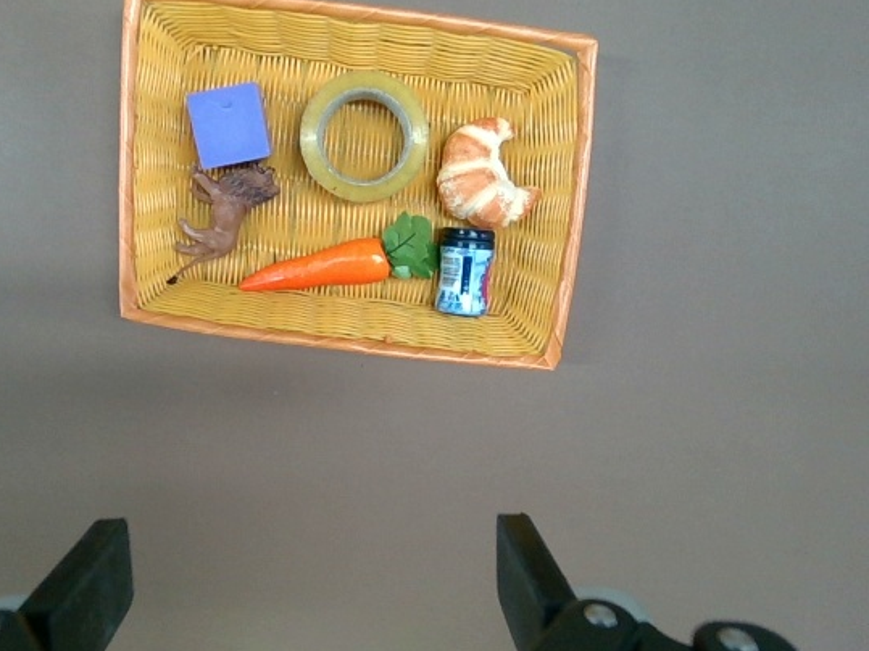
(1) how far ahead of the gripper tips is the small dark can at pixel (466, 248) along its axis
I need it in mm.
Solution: 401 millimeters.
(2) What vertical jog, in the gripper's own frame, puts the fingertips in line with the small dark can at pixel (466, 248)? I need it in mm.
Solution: 58 millimeters up.
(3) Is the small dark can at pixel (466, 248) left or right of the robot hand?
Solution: Right.
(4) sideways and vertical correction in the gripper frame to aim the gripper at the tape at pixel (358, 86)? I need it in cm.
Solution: 1.6 centimeters right; 19.9 centimeters up.
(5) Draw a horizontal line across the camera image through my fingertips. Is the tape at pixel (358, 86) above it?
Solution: Yes.
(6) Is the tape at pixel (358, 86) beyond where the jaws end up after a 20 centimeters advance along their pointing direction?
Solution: Yes.
